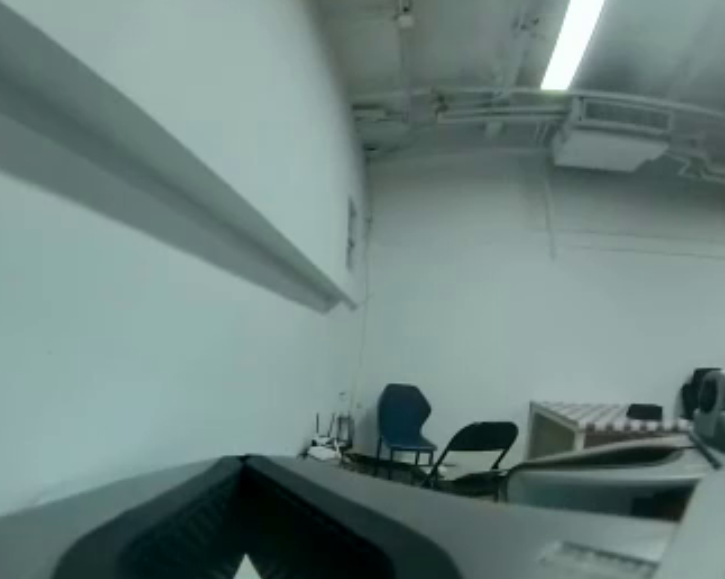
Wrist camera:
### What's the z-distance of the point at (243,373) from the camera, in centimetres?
Roughly 124.3cm

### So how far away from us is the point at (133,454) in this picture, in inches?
Roughly 25.1in

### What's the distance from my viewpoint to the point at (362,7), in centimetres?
Roughly 181.1cm

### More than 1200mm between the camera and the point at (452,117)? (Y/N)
Y

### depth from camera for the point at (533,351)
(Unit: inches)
Roughly 123.9in

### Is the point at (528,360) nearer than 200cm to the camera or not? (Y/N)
N

